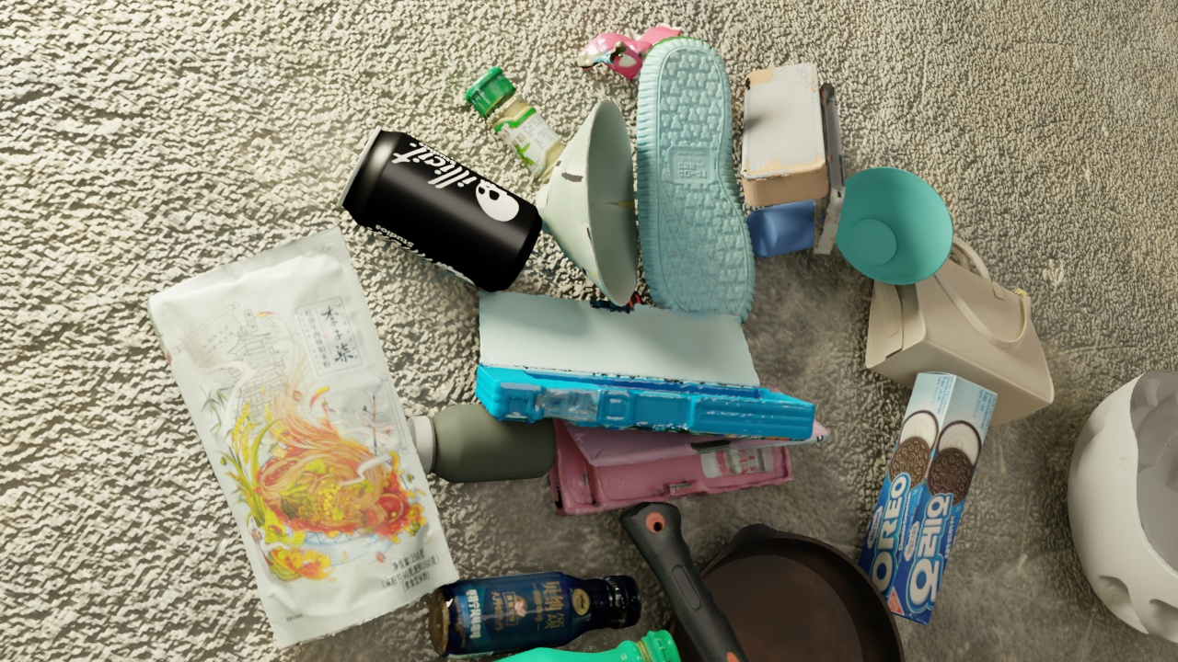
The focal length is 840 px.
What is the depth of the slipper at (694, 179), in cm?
78.1
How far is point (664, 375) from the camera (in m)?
0.639
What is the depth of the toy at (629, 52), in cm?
80.9
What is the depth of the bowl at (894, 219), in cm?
82.9
